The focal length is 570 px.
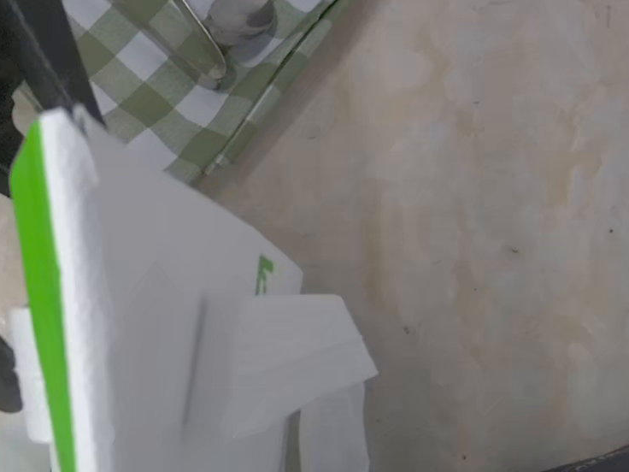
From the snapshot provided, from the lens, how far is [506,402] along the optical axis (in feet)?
1.19

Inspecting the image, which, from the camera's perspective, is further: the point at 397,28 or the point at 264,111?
the point at 397,28

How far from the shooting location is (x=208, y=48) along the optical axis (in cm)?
35.9

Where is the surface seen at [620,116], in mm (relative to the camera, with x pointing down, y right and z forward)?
(-59, 161, 417)

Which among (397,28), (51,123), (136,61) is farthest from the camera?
(397,28)

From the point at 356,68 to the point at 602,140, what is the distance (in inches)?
5.58

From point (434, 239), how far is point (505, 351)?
0.07 m

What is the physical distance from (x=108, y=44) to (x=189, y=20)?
1.99 inches

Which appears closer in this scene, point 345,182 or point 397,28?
point 345,182

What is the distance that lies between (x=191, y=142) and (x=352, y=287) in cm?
12.2

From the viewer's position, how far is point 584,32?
42.5cm

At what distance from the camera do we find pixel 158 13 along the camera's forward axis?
0.36 meters

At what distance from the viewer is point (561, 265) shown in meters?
0.39

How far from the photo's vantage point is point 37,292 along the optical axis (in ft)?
0.22

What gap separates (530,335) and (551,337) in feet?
0.04

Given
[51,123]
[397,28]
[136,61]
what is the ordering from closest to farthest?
[51,123] → [136,61] → [397,28]

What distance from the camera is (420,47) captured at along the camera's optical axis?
15.78 inches

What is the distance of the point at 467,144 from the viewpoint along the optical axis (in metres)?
0.39

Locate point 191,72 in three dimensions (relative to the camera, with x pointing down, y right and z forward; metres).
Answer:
(-0.092, -0.076, 0.356)

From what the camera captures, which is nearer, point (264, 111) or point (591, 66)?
point (264, 111)

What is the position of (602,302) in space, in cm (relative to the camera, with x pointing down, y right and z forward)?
(3.8, 14.8, 38.8)

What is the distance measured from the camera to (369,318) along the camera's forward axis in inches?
14.01

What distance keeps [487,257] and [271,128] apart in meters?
0.14
